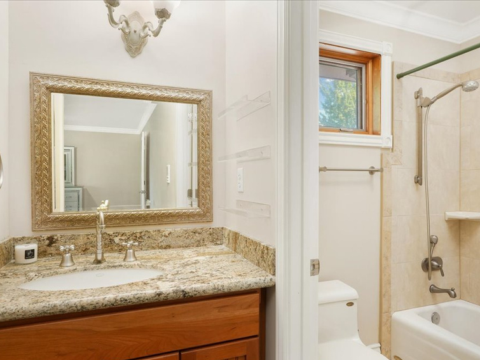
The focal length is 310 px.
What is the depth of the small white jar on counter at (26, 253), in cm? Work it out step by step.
Endpoints: (14, 253), (37, 253)
True size ≈ 10.1 cm
Apparent size = 37 - 14 = 23 px
Depth = focal length * true size / apparent size = 310 * 10.1 / 23 = 136.1 cm
